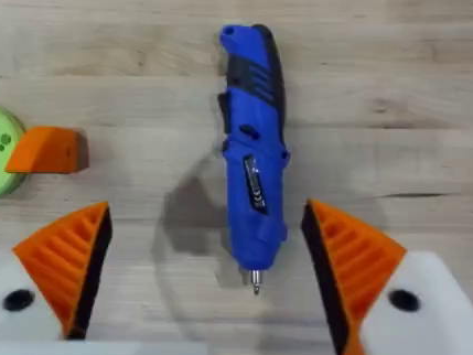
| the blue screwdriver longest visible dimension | 19.9 cm. |
